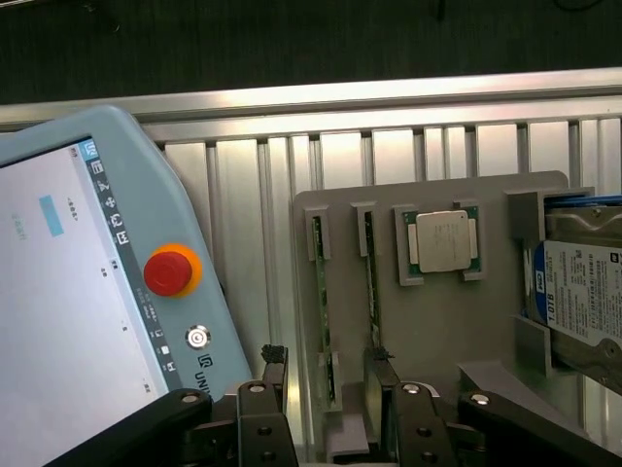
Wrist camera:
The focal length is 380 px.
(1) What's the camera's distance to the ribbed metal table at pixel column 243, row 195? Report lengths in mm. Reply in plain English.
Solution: Measured from the camera, the ribbed metal table at pixel column 243, row 195 is 294 millimeters away.
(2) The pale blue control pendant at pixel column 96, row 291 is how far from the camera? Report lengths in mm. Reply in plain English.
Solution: The pale blue control pendant at pixel column 96, row 291 sits 269 millimeters from the camera.
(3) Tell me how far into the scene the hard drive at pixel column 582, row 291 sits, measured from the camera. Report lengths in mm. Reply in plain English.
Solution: Measured from the camera, the hard drive at pixel column 582, row 291 is 223 millimeters away.
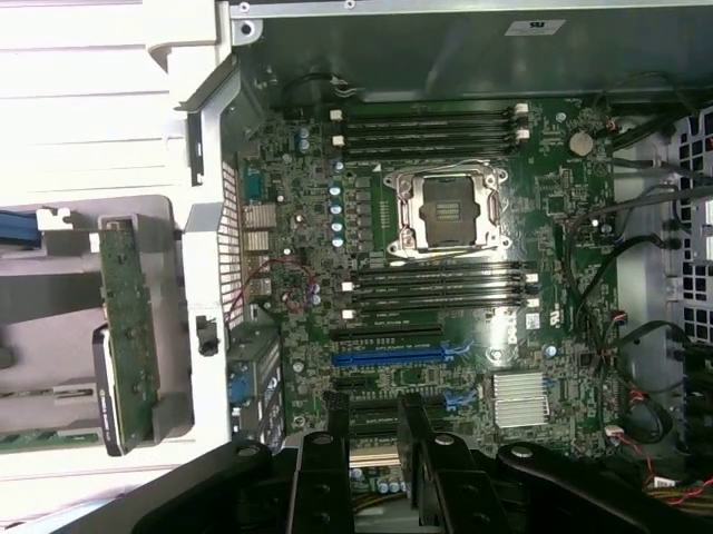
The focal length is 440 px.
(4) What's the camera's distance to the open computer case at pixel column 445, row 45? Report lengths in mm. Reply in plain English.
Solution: Measured from the camera, the open computer case at pixel column 445, row 45 is 254 millimeters away.
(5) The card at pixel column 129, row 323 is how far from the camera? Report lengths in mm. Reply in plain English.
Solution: The card at pixel column 129, row 323 sits 316 millimeters from the camera.
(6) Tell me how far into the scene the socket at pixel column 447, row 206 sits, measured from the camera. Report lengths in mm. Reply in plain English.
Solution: Measured from the camera, the socket at pixel column 447, row 206 is 358 millimeters away.
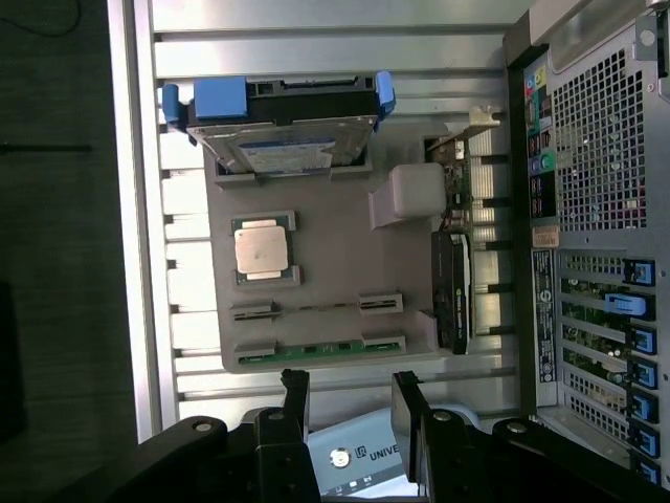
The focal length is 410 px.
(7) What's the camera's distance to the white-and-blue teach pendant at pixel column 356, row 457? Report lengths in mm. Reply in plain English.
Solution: Measured from the camera, the white-and-blue teach pendant at pixel column 356, row 457 is 346 millimeters away.
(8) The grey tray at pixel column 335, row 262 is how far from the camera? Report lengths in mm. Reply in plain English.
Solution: The grey tray at pixel column 335, row 262 sits 366 millimeters from the camera.
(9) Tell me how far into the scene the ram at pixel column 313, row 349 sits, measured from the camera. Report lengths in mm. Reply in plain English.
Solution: Measured from the camera, the ram at pixel column 313, row 349 is 357 millimeters away.
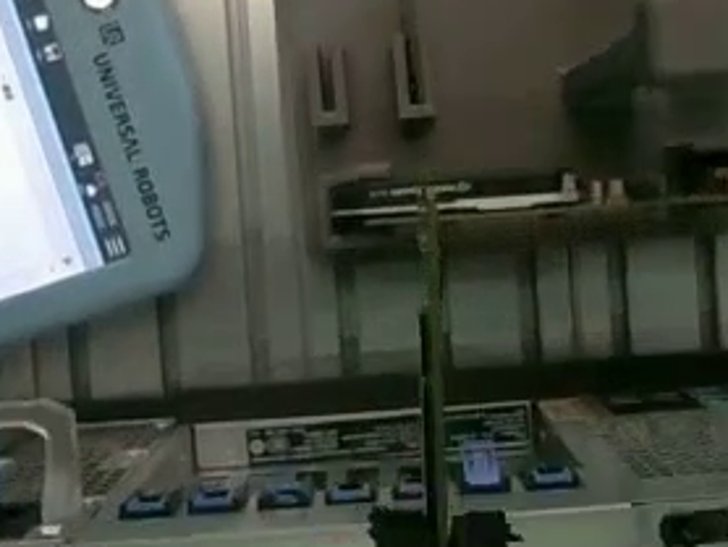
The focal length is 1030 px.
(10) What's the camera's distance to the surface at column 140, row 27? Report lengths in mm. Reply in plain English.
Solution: Measured from the camera, the surface at column 140, row 27 is 417 millimeters away.
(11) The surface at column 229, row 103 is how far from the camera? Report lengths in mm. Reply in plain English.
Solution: The surface at column 229, row 103 sits 449 millimeters from the camera.
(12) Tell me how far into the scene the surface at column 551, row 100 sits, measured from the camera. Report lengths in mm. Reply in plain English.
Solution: Measured from the camera, the surface at column 551, row 100 is 443 millimeters away.
